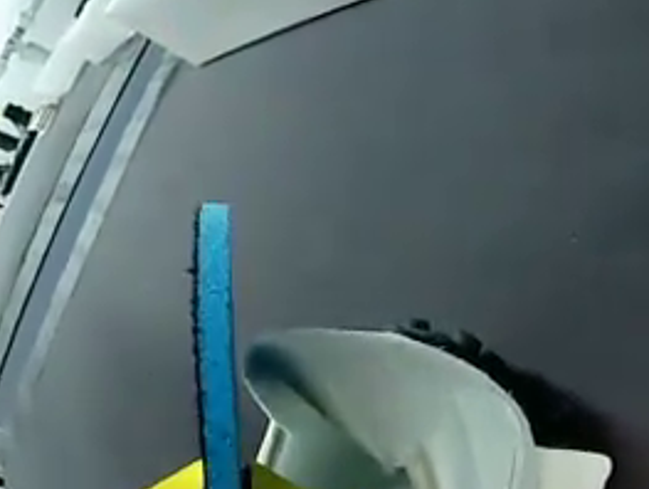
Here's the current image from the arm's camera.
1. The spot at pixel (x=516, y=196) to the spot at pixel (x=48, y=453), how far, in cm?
58.1
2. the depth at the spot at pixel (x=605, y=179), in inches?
7.7
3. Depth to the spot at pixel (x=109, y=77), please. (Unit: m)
1.200
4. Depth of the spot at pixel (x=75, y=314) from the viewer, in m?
0.631
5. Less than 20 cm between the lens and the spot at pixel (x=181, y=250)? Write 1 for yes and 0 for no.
0
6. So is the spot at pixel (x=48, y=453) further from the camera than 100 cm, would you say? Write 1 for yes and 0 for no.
0
